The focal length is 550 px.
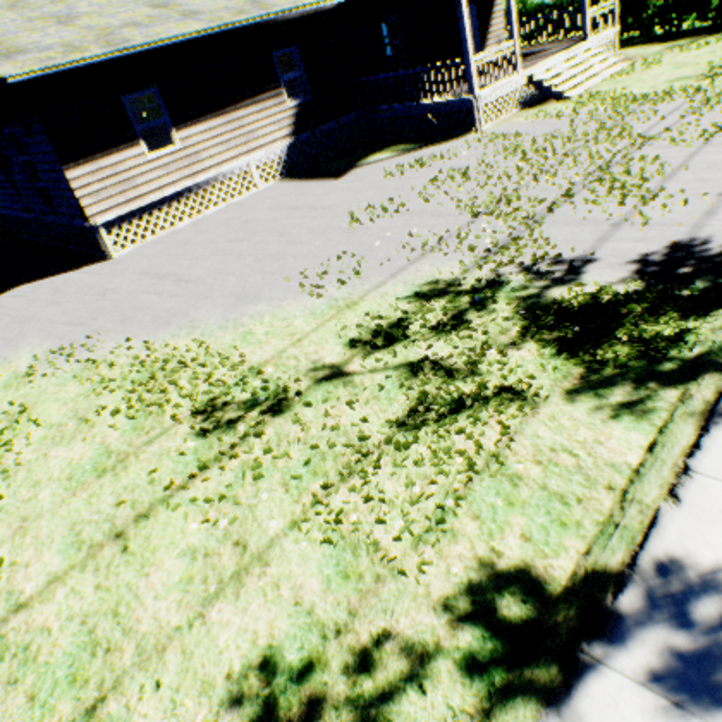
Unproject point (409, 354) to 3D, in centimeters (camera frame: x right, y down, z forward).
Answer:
(64, -9, 704)

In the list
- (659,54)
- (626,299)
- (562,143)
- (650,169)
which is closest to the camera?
(626,299)

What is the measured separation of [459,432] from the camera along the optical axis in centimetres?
555

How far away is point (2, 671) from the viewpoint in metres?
4.70

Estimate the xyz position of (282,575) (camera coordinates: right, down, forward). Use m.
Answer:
(-0.65, 1.79, 4.73)

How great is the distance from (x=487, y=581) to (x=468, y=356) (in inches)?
119

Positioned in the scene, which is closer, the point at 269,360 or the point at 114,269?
the point at 269,360

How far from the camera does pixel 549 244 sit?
28.3 ft

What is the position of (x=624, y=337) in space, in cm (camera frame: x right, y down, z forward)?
(302, -27, 617)

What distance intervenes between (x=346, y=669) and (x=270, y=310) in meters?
6.35

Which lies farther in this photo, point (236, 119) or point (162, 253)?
point (236, 119)

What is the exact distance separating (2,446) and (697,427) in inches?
331

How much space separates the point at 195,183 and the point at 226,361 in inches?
372

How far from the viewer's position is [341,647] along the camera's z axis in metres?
4.06

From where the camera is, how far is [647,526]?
13.3 ft

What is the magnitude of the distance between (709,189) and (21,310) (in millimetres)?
14301

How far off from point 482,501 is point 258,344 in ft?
15.3

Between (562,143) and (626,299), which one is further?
(562,143)

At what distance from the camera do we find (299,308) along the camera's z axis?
9090 mm

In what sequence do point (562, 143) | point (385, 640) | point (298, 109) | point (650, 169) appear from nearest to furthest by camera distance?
point (385, 640) → point (650, 169) → point (562, 143) → point (298, 109)

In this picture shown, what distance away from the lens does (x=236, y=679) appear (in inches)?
161

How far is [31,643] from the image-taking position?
485cm

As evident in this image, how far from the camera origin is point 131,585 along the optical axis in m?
5.09
